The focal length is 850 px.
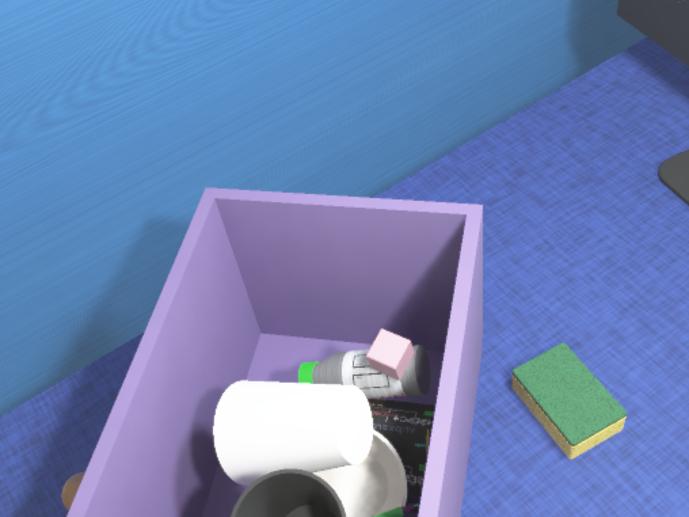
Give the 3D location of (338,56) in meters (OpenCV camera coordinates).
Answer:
(-0.009, -0.279, 1.184)

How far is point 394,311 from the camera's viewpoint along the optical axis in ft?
2.865

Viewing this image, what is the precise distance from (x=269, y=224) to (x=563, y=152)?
462 millimetres

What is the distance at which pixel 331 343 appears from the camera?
0.936m

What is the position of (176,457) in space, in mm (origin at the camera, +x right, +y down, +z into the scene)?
(-149, 178, 751)

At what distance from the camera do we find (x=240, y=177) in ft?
3.976

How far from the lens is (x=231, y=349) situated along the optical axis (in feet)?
2.844

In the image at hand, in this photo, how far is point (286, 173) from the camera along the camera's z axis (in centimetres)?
126.1

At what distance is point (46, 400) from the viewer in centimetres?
93.7

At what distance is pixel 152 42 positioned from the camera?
1.005m

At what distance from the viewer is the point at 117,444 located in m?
0.640
